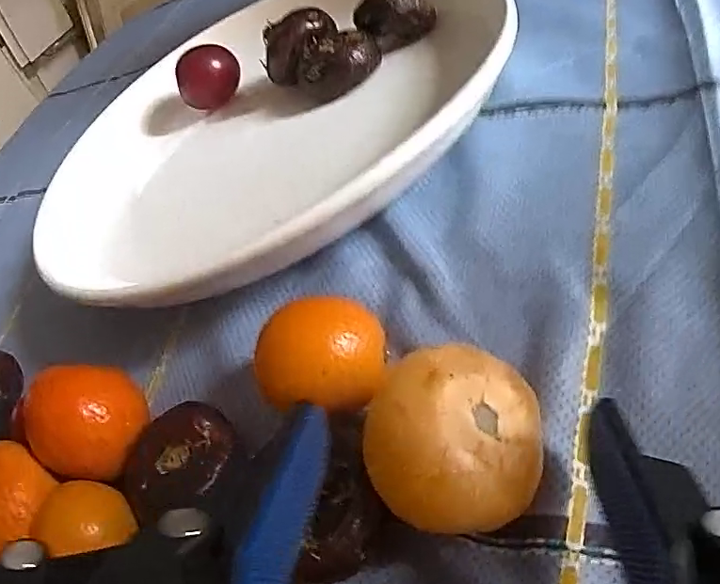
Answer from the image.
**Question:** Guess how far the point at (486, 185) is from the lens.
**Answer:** It's 0.201 m away.

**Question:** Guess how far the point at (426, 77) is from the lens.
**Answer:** It's 0.252 m away.

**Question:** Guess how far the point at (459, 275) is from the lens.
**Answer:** It's 0.181 m away.

